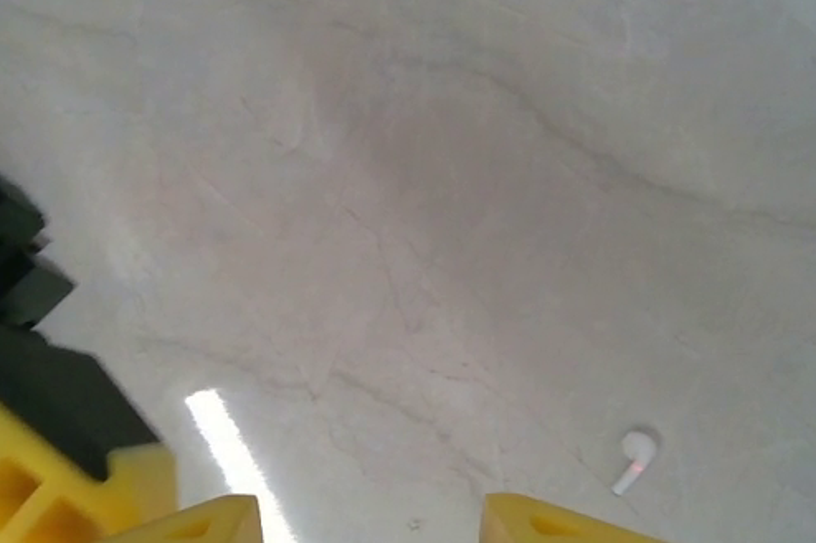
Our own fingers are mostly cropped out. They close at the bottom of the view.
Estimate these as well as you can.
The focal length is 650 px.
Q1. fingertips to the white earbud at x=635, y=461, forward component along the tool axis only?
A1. 18.4 centimeters

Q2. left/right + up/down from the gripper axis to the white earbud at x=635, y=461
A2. right by 13.6 centimeters; down by 15.0 centimeters

